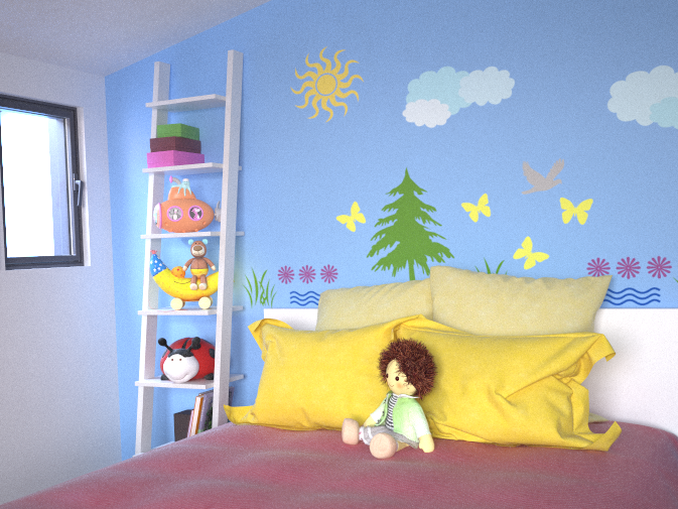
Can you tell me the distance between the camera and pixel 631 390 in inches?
118

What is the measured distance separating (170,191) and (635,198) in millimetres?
1751

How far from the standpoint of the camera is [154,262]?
3529 mm

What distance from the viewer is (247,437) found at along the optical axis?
2.73 meters

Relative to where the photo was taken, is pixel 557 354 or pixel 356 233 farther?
pixel 356 233

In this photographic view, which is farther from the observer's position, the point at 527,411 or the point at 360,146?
the point at 360,146

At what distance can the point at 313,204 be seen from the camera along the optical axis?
3.56m

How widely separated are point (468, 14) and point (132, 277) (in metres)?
1.82

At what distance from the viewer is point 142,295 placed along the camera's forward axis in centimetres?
392

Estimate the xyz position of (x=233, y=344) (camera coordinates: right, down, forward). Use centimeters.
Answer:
(-45, 38, 373)

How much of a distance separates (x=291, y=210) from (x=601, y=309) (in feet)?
4.16

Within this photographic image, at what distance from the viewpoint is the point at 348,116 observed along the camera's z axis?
3.49m

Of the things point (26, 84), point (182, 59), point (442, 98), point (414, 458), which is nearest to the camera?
point (414, 458)

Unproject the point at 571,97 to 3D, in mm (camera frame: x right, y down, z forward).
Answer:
(799, -539, 3134)

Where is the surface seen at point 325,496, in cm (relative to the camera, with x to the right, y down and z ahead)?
(-3, 56, 206)

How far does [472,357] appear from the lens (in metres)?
2.60

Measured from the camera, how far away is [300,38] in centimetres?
357

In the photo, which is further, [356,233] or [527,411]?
[356,233]

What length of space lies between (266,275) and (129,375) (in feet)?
2.79

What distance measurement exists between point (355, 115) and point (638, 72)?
1030mm

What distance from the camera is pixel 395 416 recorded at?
254cm

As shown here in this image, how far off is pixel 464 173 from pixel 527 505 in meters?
1.57

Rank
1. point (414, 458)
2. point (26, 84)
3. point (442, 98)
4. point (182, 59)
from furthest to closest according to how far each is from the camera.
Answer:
point (182, 59) → point (26, 84) → point (442, 98) → point (414, 458)
